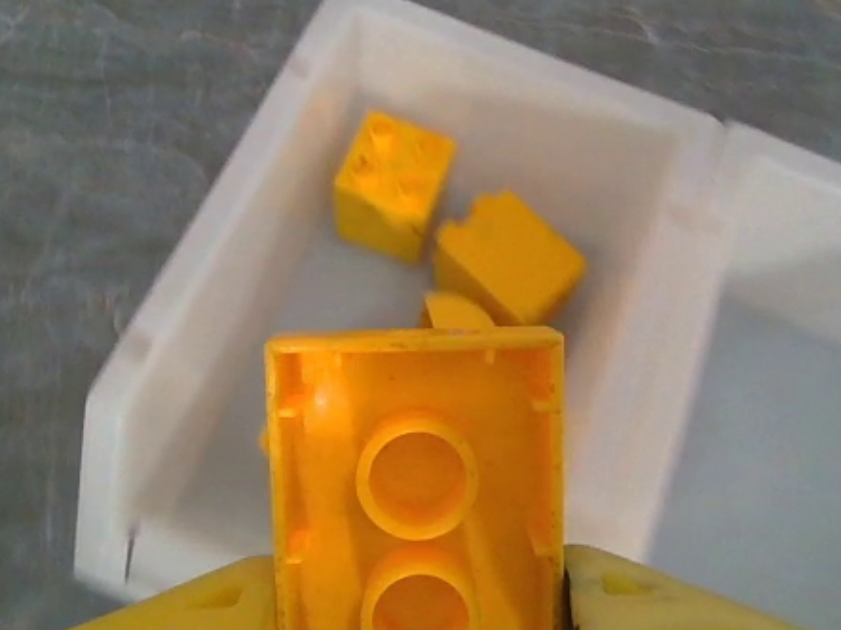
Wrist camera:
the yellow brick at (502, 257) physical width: 43 mm
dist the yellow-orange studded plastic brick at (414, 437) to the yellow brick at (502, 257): 163 mm
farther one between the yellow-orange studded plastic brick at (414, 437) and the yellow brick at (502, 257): the yellow brick
